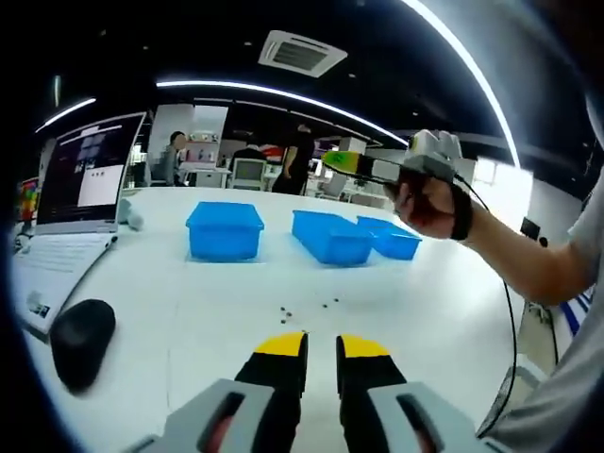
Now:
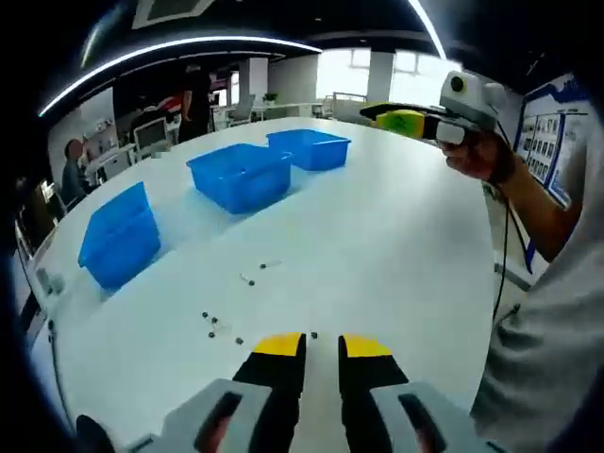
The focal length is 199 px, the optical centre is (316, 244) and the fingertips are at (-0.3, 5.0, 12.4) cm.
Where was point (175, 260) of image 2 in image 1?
[266, 270]
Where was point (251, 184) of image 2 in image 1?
[339, 246]
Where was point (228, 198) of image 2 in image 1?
[319, 248]
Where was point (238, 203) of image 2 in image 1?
[326, 255]
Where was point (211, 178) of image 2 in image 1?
[309, 230]
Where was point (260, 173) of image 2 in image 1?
[347, 241]
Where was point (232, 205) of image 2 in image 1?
[321, 255]
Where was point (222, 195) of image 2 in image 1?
[315, 244]
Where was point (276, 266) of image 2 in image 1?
[345, 305]
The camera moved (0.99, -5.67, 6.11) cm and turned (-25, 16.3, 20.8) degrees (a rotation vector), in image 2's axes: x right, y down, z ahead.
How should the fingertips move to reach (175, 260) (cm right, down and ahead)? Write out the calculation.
In image 1: (266, 270)
Lens distortion: large, but it mostly cancels out here
Without the rotation = (266, 270) rotated by (25, -16.3, -20.8) degrees = (196, 211)
Parallax in y = 211 - 260 = -49 px
Pixels from centre = 211 - 244 = -33 px
Depth = (focal length * move down - pixels from centre * move ahead) / parallax = (199 * (-5.67) - (-33) * 6.11) / (-49) = (-1128.33 - (-201.63)) / (-49) = -926.7 / (-49) = 18.9 cm
Right of the camera ≈ -16.5 cm
Down from the camera ≈ 1.9 cm
From the fingertips = (right, down, depth) - fingertips = (-16.5, 1.9, 18.9) - (-0.3, 5.0, 12.4) = (-16.2, -3.1, 6.5) cm
If I closed now, would that point be between the fingertips? no
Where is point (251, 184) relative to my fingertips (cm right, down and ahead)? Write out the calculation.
In image 1: (339, 246)
Lens distortion: too large to triangulate
Depth ≈ 24.0 cm
Right of the camera ≈ -8.4 cm
Down from the camera ≈ -7.8 cm
From the fingertips = (right, down, depth) - fingertips = (-8.4, -7.8, 24.0) - (-0.3, 5.0, 12.4) = (-8.1, -12.8, 11.6) cm
If I closed now, would that point be between the fingertips? no
